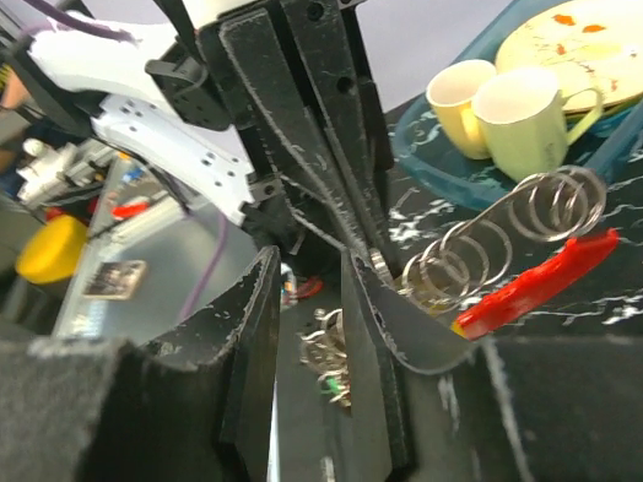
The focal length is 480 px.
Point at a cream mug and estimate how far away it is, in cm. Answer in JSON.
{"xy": [517, 107], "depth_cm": 46.8}
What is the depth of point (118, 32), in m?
0.40
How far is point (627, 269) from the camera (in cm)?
43.1
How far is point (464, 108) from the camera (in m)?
0.53
